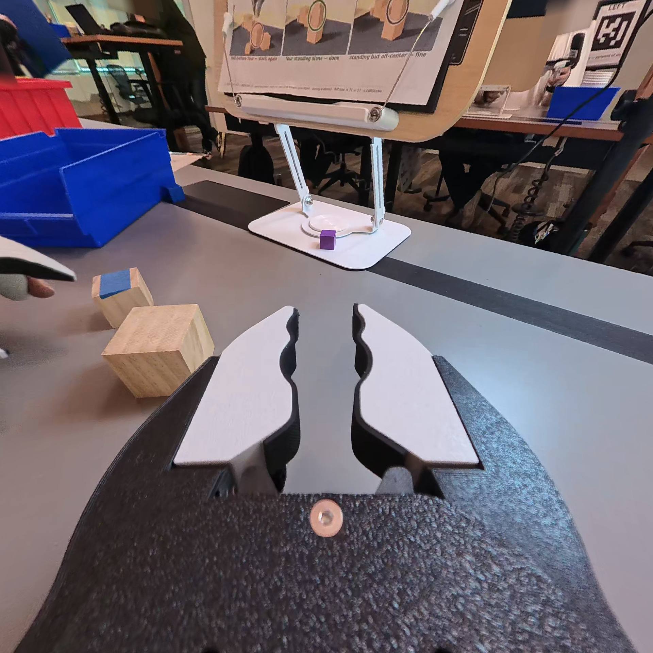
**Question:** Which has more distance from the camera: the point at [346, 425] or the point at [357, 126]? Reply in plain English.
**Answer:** Given the point at [357, 126] and the point at [346, 425], the farther one from the lens is the point at [357, 126].

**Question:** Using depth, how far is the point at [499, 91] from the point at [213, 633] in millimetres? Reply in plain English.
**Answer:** The direct distance between the point at [499, 91] and the point at [213, 633] works out to 1808 mm.

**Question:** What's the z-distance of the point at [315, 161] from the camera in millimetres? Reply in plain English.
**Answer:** Measured from the camera, the point at [315, 161] is 2113 mm away.

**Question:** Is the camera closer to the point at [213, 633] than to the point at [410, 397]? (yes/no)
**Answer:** Yes

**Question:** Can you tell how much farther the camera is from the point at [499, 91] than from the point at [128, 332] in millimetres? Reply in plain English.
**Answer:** Along the optical axis, the point at [499, 91] is offset behind the point at [128, 332] by 1037 mm.

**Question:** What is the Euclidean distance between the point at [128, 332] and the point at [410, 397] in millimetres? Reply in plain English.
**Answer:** The Euclidean distance from the point at [128, 332] to the point at [410, 397] measures 205 mm.

